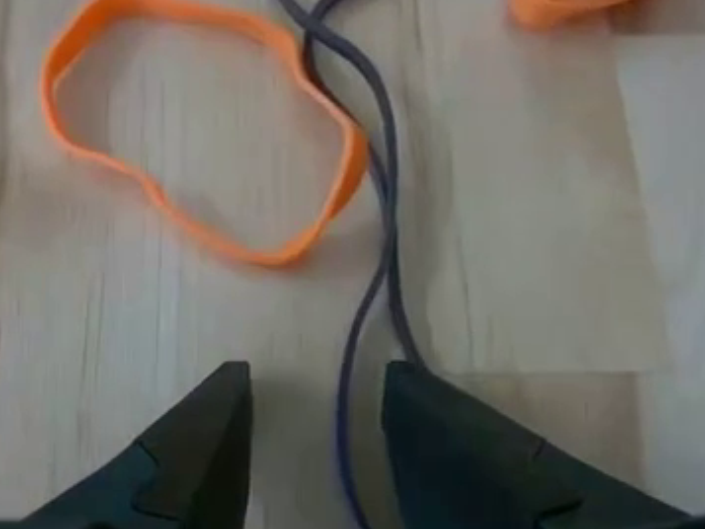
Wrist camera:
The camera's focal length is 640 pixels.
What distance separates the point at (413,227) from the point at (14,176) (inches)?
2.8 in
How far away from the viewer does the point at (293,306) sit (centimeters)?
10.7 cm
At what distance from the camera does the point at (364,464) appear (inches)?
4.0 in
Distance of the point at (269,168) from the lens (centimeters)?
11.4 cm
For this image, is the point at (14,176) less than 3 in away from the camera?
no
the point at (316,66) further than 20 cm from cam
no
